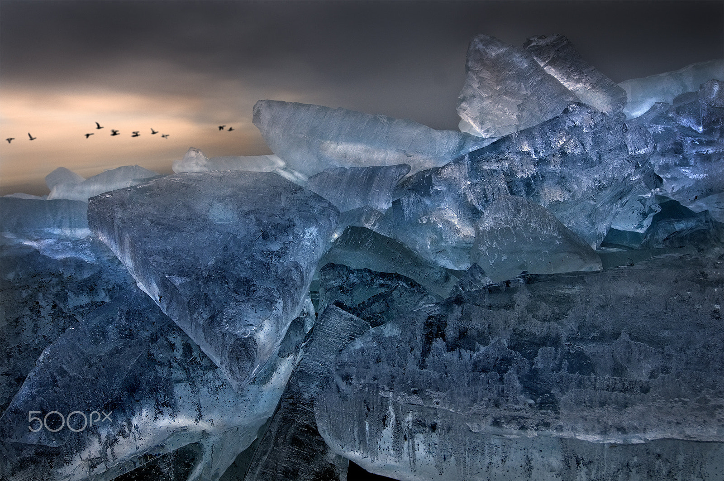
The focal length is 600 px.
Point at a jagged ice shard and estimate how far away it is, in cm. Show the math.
Position in the image: (533, 172)
Endpoints: (392, 220), (652, 146)
Span in pixels = √((652 − 392)² + (220 − 146)²) = 270 px
Physical span ≈ 95.0 cm
Depth = focal length × physical span / span in pixels = 600 × 95.0 / 270 = 211.1 cm
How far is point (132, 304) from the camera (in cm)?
178.8
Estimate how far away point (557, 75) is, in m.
2.605
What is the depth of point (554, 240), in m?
1.864
